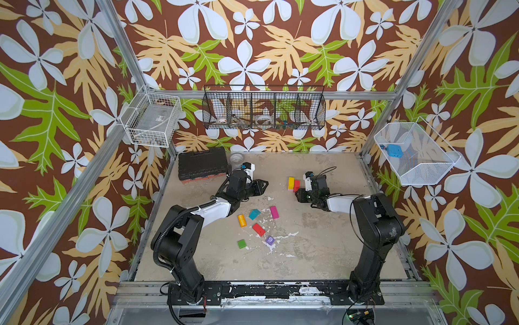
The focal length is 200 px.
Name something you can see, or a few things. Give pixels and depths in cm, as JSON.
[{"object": "purple number nine cube", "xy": [270, 240], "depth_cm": 87.6}, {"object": "magenta block", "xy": [275, 215], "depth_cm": 96.3}, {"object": "white mesh basket", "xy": [426, 158], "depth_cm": 78.8}, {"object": "black tool case", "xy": [199, 164], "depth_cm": 112.0}, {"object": "white wire basket", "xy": [150, 119], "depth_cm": 87.3}, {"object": "blue object in basket", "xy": [395, 150], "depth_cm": 87.6}]
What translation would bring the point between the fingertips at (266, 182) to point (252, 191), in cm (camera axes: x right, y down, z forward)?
-6.1, 3.1, -10.0
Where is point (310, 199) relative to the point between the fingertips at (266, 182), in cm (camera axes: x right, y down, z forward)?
19.9, 7.4, -2.1
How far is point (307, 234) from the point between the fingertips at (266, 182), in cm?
30.2
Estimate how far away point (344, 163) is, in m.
1.197
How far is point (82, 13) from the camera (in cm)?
61.7
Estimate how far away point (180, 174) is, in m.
1.052
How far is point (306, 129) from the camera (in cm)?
111.8
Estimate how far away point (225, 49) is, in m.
0.804
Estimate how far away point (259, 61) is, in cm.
84.7
